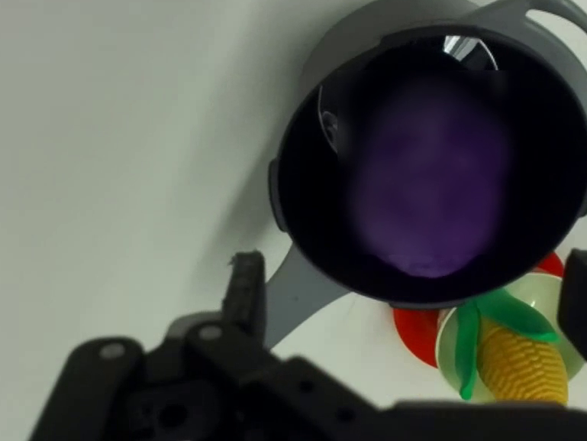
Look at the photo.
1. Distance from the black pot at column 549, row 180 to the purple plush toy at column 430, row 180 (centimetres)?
4.4 cm
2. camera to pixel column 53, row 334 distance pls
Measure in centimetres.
35.2 cm
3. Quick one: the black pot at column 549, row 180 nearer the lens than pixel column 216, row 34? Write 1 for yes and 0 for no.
1
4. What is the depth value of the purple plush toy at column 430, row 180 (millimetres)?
215 mm
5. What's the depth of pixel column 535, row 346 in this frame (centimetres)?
25.1 cm
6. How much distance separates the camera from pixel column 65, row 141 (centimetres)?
29.4 cm
